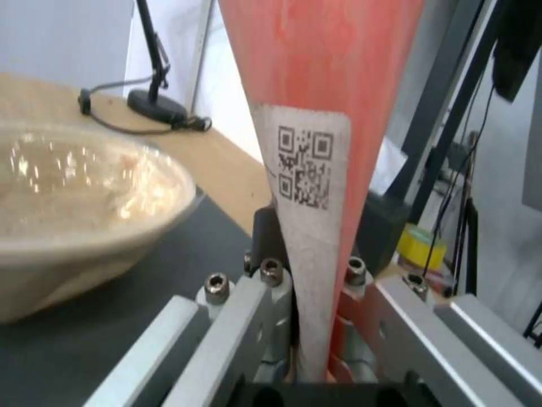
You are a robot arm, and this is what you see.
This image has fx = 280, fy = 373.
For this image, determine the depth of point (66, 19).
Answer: 0.889 m.
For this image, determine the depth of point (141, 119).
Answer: 0.638 m.
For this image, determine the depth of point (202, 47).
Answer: 0.841 m.
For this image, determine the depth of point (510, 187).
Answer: 2.009 m.
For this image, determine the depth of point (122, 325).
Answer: 0.222 m.
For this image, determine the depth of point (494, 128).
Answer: 2.035 m.
